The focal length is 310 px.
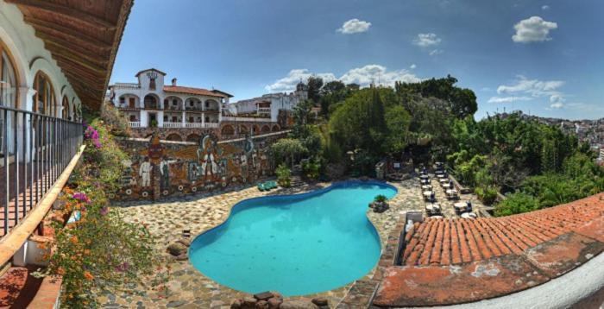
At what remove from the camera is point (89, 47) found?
4.67 metres

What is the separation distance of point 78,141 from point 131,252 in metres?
3.23

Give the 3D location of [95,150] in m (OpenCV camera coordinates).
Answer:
(-6.44, -0.12, 9.56)

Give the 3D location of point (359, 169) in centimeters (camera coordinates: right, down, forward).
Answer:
(484, 127, 2589)

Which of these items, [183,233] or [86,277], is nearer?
[86,277]

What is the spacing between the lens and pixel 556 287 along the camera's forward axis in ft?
6.88

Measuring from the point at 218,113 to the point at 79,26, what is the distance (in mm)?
38650

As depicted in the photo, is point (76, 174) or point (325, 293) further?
point (325, 293)

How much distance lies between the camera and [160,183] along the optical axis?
17.9 meters

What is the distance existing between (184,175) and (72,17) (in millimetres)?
16170

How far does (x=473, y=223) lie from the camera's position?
25.1ft

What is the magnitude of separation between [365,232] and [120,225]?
10.7 meters

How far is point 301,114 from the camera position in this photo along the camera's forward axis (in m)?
31.8

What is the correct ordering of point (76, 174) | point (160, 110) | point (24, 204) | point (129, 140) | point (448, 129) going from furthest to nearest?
point (160, 110) > point (448, 129) > point (129, 140) > point (76, 174) > point (24, 204)

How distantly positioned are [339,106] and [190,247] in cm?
2339

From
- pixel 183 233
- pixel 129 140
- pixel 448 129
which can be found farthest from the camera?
pixel 448 129

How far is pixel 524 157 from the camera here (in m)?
20.7

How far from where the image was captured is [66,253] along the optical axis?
3855mm

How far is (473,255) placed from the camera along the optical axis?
4988mm

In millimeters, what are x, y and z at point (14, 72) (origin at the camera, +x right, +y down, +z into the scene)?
(-4608, -1320, 4914)

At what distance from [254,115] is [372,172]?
22812mm

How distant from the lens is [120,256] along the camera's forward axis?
5.76 m

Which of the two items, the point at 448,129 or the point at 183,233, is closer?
the point at 183,233
